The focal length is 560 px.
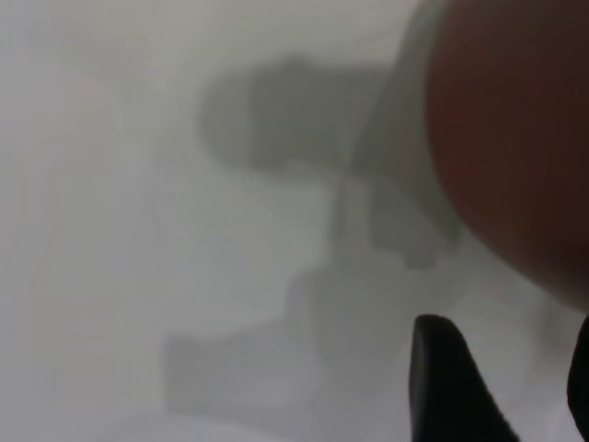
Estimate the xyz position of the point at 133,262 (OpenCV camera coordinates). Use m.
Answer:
(-0.055, 0.012, 0.186)

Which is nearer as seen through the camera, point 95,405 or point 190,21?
point 190,21

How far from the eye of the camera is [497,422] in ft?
0.27

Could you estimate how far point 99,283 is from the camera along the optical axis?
18.8 cm

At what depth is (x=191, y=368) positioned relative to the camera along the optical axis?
192 mm

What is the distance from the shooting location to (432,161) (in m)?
0.17

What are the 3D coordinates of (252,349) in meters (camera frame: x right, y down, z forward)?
(-0.016, 0.041, 0.189)

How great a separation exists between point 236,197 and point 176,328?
0.161 ft

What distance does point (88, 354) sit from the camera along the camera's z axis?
19.3 centimetres

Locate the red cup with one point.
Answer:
(515, 120)

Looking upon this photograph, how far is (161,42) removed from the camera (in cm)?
17.1

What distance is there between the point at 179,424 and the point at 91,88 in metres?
0.12

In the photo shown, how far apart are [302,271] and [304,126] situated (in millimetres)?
46

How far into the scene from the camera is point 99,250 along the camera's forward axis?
0.18m

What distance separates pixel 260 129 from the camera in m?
0.17

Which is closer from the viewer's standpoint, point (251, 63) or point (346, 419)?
point (251, 63)

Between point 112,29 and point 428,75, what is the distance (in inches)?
3.76

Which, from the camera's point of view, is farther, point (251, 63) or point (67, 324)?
point (67, 324)
